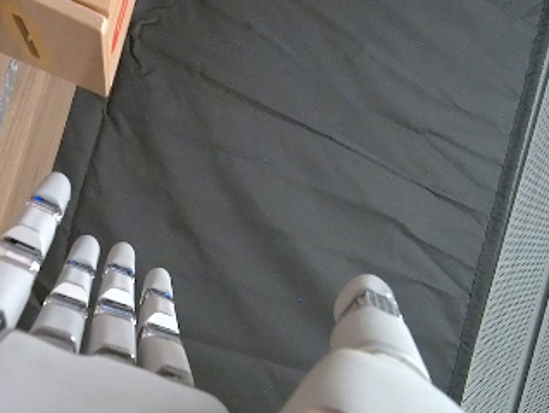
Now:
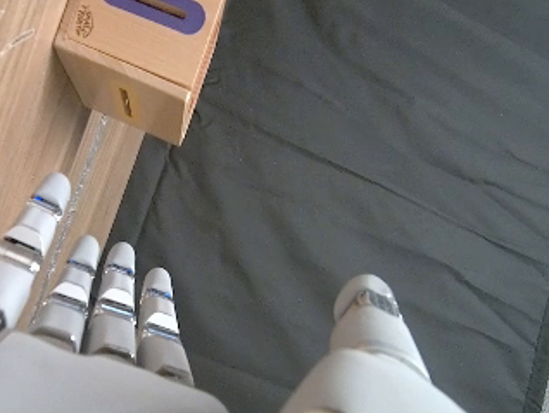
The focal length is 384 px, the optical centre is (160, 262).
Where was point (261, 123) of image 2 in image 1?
[208, 71]
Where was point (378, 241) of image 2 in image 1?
[329, 196]
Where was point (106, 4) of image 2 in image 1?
out of view
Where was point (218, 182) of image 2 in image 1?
[163, 138]
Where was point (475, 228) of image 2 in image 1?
[420, 180]
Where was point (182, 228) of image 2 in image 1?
[125, 192]
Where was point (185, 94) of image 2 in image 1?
[100, 21]
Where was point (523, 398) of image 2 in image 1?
[458, 341]
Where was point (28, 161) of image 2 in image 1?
out of view
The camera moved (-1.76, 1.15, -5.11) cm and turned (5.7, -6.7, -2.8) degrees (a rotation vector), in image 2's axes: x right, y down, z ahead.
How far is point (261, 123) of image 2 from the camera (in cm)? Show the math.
In image 1: (208, 71)
Lens distortion: small, but non-square pixels can throw off triangulation
Estimated depth: about 69.5 cm
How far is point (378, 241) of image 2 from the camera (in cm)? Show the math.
In image 1: (329, 196)
Lens distortion: small
Corrected for the turn = (329, 196) rotated by (-5.7, 6.7, 2.8) degrees = (386, 242)
Parallax in x = 386 - 378 = 8 px, too small to triangulate
Estimated depth: about 69.4 cm
